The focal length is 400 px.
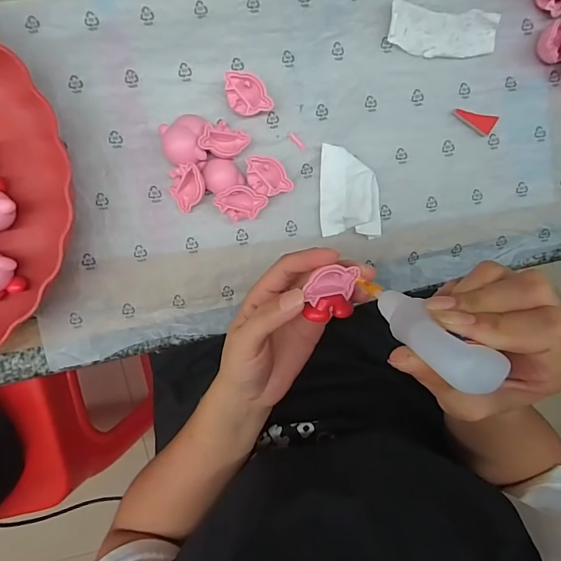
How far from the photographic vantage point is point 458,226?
0.319 metres

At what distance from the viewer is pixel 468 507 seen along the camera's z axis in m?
0.253

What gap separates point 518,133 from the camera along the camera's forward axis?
313 mm

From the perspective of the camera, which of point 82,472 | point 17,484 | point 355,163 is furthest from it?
point 82,472

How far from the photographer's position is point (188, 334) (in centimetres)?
32.6

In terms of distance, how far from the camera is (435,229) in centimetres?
31.9

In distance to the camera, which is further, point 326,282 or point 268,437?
point 268,437

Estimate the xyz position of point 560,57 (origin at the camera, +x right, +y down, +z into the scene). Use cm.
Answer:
(21.8, -17.3, 30.3)

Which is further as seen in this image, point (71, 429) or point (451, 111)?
point (71, 429)

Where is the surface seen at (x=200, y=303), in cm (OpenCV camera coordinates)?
(-6.2, 1.9, 31.9)

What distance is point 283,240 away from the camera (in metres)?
0.314

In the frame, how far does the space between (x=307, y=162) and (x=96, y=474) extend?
0.639m

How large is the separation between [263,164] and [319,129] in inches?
2.08

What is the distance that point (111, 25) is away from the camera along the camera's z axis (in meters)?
0.303

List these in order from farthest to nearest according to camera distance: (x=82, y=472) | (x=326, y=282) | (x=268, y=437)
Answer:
(x=82, y=472), (x=268, y=437), (x=326, y=282)

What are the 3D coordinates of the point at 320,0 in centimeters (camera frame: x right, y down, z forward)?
(3.1, -20.9, 30.5)

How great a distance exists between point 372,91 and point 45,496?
2.258 feet

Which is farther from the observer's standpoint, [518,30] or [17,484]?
[17,484]

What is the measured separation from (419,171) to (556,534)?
0.266 meters

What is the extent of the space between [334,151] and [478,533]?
0.277 m

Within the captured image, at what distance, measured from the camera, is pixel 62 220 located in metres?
0.303

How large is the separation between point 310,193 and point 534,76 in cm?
20.3

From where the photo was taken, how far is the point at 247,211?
0.303 metres
